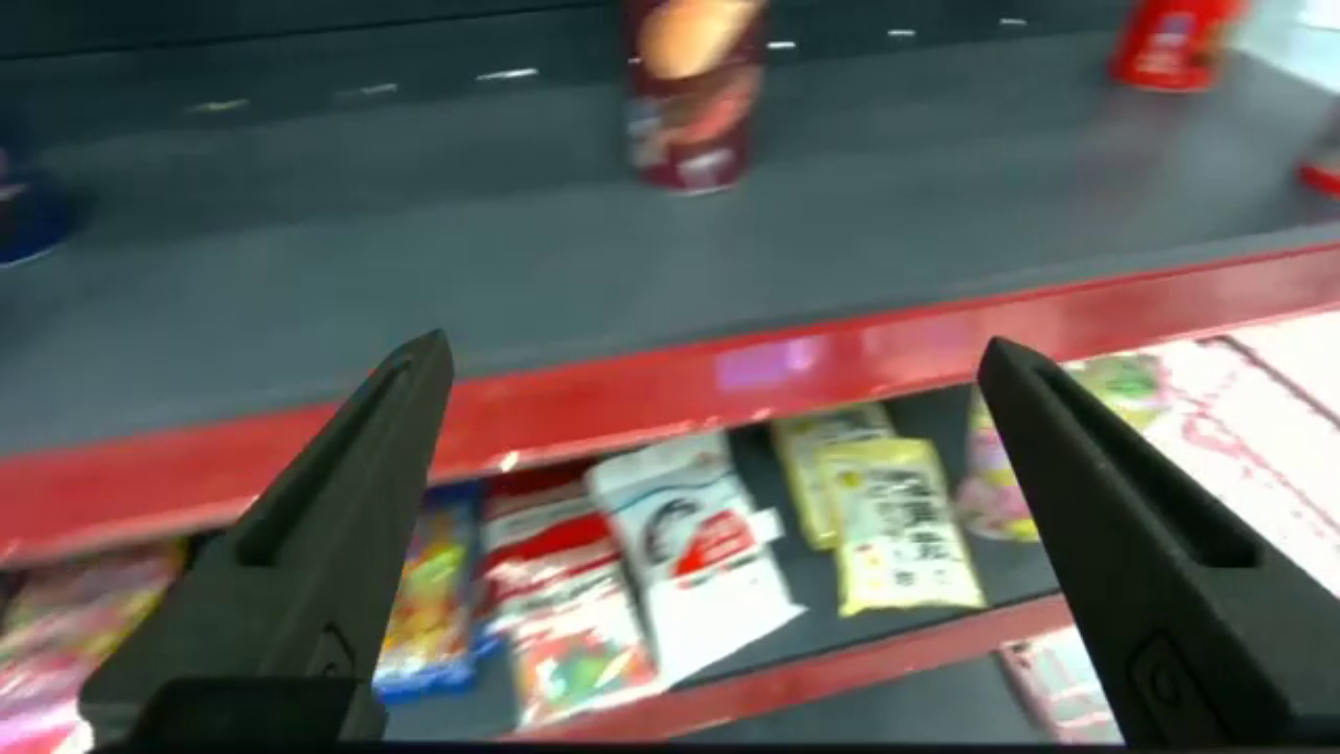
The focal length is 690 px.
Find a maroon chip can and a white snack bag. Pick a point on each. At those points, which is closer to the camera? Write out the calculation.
Maroon chip can: at (696, 38), depth: about 33.0 cm
White snack bag: at (666, 491), depth: about 68.2 cm
Comparison: 33.0 < 68.2
Answer: maroon chip can
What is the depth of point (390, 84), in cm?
48.1
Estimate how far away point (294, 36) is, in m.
0.450
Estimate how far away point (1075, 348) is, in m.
0.339
